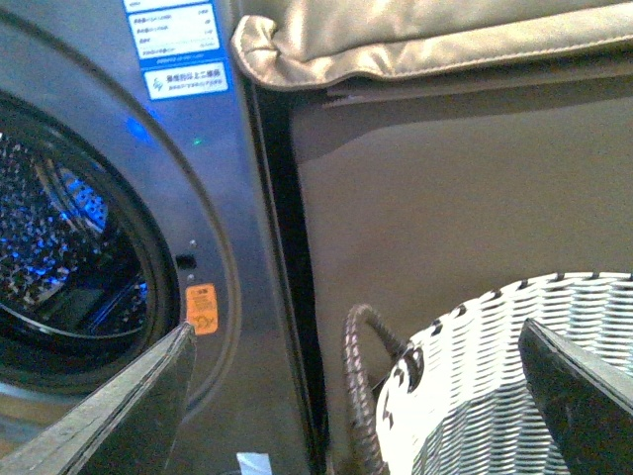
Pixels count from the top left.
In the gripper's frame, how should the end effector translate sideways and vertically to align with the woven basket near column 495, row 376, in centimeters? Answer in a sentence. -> The sideways and vertical offset from the gripper's axis to the woven basket near column 495, row 376 is 16.9 cm right and 24.2 cm down.
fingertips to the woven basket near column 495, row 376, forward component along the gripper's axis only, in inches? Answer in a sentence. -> Moving straight along its axis, the tool tip reaches the level of the woven basket near column 495, row 376 after 7.7 in.
